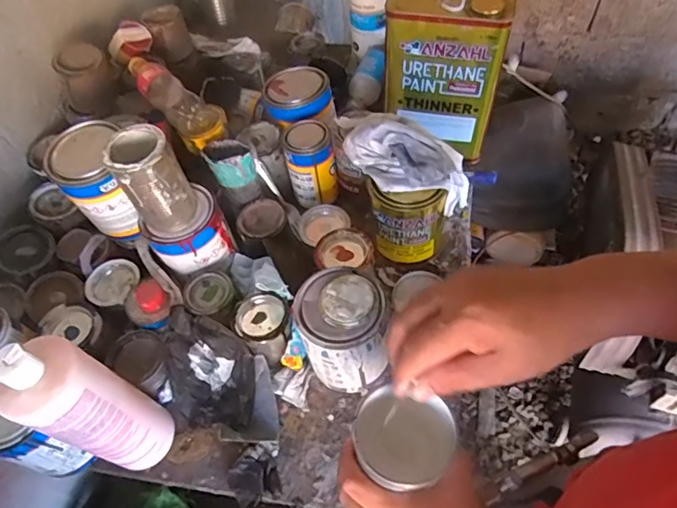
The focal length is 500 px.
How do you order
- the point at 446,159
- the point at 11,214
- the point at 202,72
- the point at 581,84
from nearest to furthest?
the point at 446,159 < the point at 11,214 < the point at 202,72 < the point at 581,84

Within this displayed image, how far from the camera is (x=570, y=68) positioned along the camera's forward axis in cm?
179.6

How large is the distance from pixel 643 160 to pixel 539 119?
31.0 centimetres

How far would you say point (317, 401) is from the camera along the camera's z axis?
24.95 inches

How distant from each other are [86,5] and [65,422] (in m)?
0.727

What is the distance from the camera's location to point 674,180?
3.853ft

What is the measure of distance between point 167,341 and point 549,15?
168.1cm

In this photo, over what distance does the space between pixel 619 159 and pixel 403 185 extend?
81.1cm

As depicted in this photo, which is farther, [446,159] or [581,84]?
[581,84]

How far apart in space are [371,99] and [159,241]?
0.476m

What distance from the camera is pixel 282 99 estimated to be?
29.80 inches

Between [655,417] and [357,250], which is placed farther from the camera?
[655,417]

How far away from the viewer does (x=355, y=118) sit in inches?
28.53

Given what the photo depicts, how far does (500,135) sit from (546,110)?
7.31 inches

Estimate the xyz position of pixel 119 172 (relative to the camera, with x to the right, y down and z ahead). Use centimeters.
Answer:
(-24.2, -9.0, 55.4)

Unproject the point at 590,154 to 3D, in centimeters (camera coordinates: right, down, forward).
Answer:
(101.5, -39.9, 201.3)

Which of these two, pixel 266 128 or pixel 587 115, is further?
pixel 587 115

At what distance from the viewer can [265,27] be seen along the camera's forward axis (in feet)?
3.885

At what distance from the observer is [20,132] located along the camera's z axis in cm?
72.4

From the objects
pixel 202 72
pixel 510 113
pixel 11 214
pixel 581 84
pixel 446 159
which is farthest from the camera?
pixel 581 84

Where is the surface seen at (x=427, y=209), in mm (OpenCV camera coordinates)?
(114, -56, 641)

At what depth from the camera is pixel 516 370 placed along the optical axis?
1.023 ft

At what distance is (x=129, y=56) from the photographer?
0.817 m
